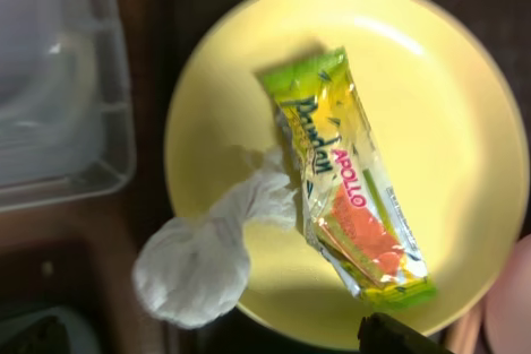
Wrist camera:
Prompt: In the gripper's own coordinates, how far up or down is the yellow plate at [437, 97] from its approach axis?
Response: 0.036 meters up

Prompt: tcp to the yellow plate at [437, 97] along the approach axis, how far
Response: 0.137 meters

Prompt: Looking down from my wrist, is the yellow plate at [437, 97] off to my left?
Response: No

